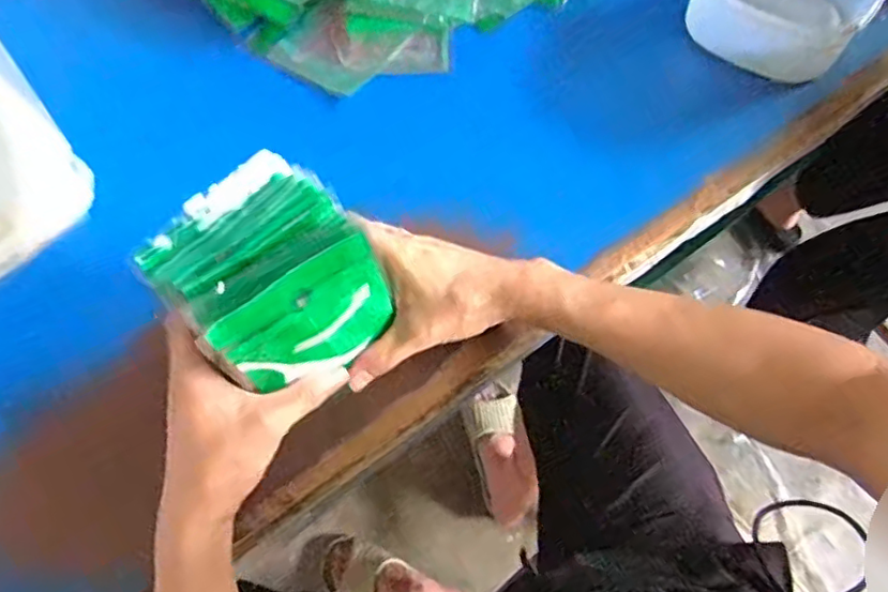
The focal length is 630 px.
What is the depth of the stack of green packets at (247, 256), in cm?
40.6
